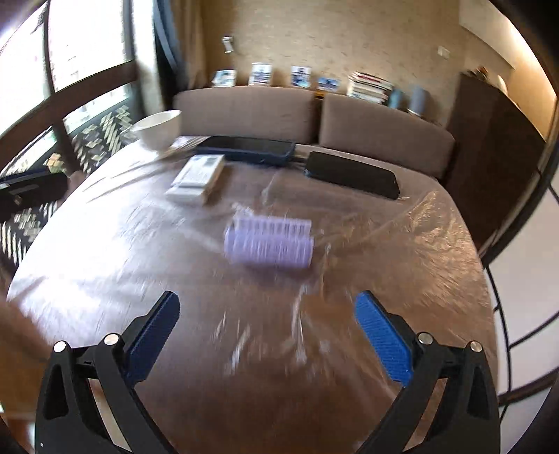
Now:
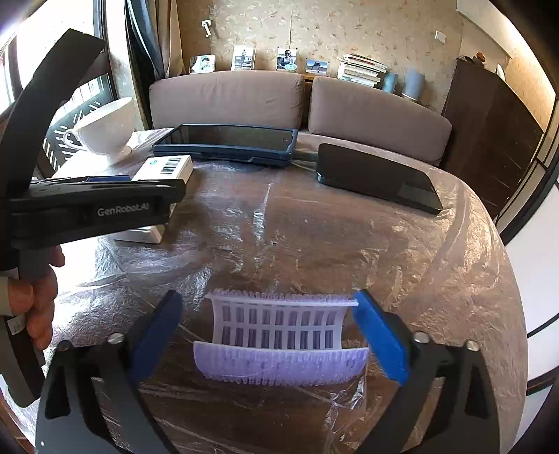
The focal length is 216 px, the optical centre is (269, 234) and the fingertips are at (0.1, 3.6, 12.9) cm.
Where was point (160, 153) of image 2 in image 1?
[199, 153]
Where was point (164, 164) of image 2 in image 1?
[205, 160]
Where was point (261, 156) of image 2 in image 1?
[268, 158]
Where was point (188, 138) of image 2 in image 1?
[219, 144]
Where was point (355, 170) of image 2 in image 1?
[333, 168]
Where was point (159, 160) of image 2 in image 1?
[201, 157]
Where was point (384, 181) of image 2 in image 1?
[354, 175]
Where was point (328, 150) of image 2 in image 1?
[316, 155]
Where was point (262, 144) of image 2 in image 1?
[269, 150]
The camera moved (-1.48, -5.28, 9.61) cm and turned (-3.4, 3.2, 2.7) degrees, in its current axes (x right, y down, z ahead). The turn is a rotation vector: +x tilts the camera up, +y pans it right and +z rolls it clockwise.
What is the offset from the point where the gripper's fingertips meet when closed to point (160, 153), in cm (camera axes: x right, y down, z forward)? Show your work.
Same point in image 1: (199, 153)
Lens distortion: too large to triangulate
Depth by eye: about 20.6 cm
Right of the camera: about -12.1 cm
Down from the camera: about -9.1 cm
From the fingertips = (right, down, depth) - fingertips = (-12.1, -9.1, 20.6) - (0.1, 3.6, 12.9) = (-12.2, -12.7, 7.7) cm
Between the fingers? no
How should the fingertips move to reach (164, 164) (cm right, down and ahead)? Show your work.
Same point in image 1: (205, 160)
Lens distortion: too large to triangulate
Depth by eye: about 16.9 cm
Right of the camera: about -9.3 cm
Down from the camera: about -6.3 cm
From the fingertips = (right, down, depth) - fingertips = (-9.3, -6.3, 16.9) - (0.1, 3.6, 12.9) = (-9.4, -9.9, 4.0) cm
Between the fingers? no
